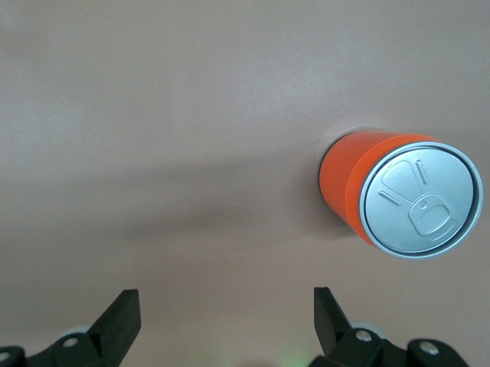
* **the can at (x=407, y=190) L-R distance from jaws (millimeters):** right 227
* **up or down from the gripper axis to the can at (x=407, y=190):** up
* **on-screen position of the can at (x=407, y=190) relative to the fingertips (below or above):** above
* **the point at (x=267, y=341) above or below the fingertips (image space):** below
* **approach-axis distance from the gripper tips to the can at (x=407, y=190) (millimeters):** 230
